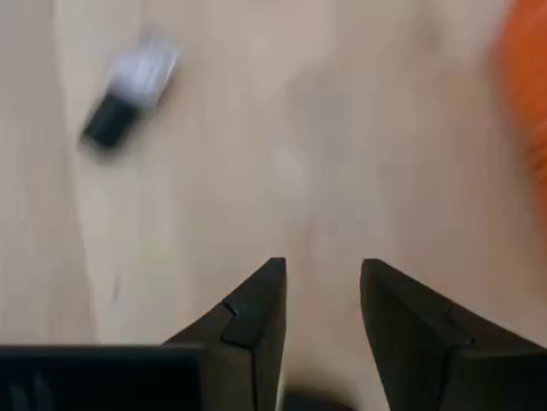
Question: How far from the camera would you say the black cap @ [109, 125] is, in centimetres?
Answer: 16.3 cm

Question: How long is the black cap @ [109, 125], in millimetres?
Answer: 25 mm

